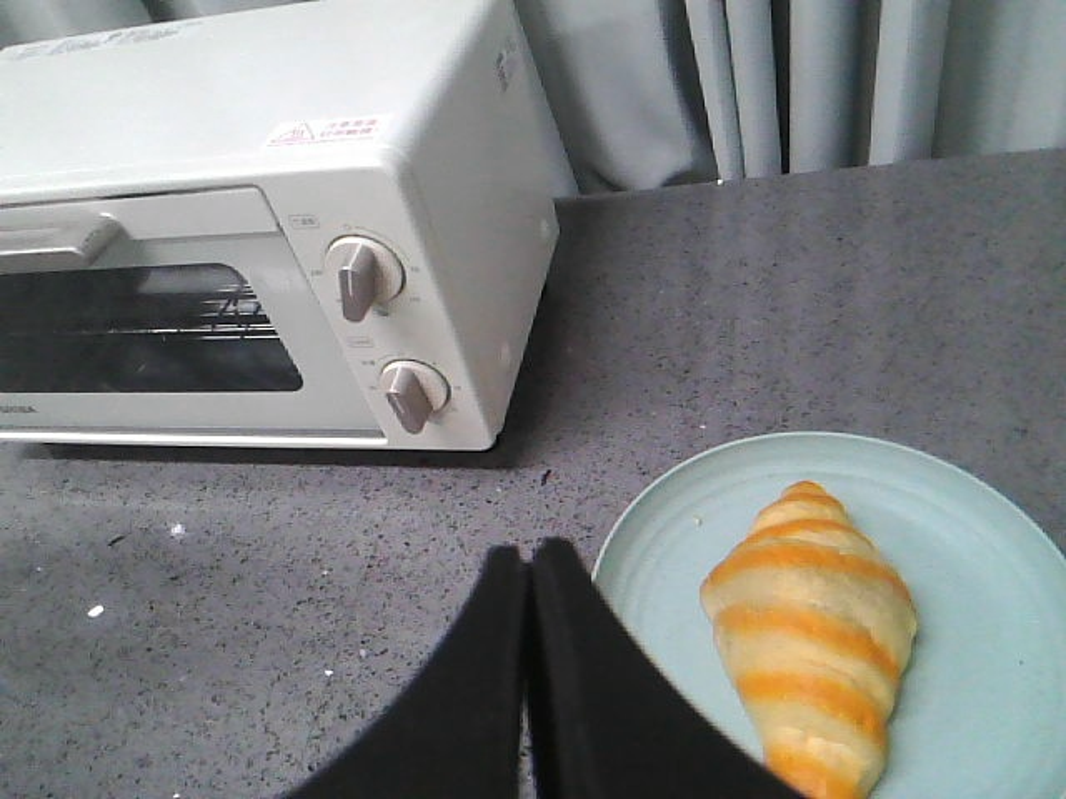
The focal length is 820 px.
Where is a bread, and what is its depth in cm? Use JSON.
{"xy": [808, 608], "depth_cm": 32.1}
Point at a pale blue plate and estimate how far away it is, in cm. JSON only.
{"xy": [978, 723], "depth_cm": 32.2}
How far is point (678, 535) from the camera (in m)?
0.41
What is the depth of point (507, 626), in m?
0.09
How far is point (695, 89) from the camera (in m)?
0.61
